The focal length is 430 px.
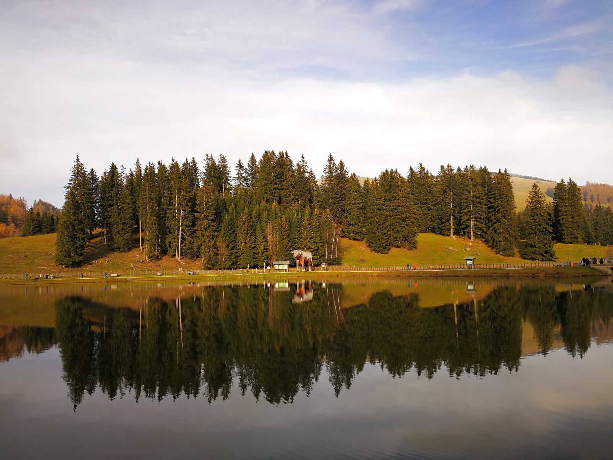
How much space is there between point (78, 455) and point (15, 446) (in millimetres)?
2507

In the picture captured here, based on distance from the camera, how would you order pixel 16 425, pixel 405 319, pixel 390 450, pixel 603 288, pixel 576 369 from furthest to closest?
pixel 603 288 → pixel 405 319 → pixel 576 369 → pixel 16 425 → pixel 390 450

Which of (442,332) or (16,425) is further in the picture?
(442,332)

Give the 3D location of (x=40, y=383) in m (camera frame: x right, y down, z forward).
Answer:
(-12.55, 7.24, 20.33)

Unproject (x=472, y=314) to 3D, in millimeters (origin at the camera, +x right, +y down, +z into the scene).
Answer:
(13685, 7008, 35656)

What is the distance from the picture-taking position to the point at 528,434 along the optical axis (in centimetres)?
1366

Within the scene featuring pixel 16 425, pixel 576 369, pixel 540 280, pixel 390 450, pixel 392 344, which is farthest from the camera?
pixel 540 280

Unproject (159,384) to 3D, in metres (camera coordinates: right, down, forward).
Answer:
(-6.63, 6.98, 19.53)

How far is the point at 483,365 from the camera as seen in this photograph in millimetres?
21250

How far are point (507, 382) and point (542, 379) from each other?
176 centimetres

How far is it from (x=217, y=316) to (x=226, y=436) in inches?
939

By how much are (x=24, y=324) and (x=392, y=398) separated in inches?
1311

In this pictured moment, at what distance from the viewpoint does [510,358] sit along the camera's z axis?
73.9 feet

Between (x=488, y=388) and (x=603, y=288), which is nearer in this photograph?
(x=488, y=388)

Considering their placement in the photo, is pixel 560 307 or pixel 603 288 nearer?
pixel 560 307

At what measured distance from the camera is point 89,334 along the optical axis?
3130cm

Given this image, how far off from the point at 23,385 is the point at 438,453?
1874cm

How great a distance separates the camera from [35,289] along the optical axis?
66375mm

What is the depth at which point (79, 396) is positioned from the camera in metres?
18.6

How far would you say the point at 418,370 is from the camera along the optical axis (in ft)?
67.5

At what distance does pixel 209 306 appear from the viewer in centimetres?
4362

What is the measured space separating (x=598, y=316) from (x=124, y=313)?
133 feet

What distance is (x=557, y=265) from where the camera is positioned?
78.6 meters
